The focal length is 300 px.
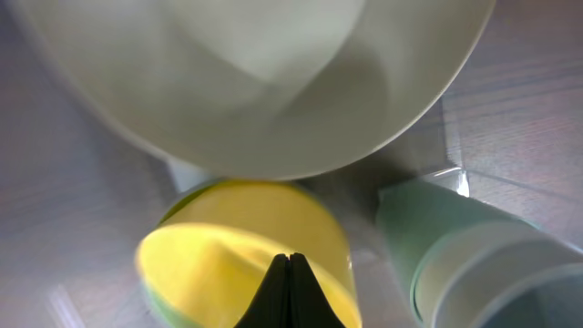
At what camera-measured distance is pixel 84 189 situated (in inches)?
8.48

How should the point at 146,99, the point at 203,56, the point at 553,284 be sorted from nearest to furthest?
the point at 553,284 < the point at 146,99 < the point at 203,56

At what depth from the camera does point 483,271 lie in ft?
0.383

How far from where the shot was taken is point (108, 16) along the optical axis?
142 mm

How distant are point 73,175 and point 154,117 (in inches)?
4.53

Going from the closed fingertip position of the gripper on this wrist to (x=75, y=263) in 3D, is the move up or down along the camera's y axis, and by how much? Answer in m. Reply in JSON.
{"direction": "down", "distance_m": 0.044}

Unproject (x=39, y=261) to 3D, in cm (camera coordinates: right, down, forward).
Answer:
(-19.7, 7.5, 22.8)

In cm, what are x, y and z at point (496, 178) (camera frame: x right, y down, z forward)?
(16.8, 1.1, 24.2)

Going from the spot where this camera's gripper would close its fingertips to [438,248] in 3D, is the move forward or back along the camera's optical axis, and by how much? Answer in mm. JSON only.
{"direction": "forward", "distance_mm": 45}

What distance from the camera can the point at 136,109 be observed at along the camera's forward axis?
14.2 centimetres

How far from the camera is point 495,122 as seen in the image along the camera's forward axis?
228 millimetres

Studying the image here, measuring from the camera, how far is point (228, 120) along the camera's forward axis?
6.75 inches

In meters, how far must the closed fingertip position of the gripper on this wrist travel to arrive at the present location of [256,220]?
0.051

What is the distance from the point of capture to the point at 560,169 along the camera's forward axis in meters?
0.244

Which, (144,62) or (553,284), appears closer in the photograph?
(553,284)

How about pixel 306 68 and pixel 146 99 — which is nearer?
pixel 146 99

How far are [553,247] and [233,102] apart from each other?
0.167 metres

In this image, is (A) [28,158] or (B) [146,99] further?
(A) [28,158]

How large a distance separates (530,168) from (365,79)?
0.178 m

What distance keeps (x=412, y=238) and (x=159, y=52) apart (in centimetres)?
17.3

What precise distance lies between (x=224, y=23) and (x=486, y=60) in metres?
0.187

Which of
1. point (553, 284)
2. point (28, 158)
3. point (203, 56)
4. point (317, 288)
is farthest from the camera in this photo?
point (28, 158)

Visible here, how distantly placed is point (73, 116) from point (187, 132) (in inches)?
4.26

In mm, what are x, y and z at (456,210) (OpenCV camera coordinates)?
(89, 24, 160)

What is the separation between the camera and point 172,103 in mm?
158

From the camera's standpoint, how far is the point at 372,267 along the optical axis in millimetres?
254

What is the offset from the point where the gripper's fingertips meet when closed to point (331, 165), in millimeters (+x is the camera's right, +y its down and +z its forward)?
(20, -34, 54)
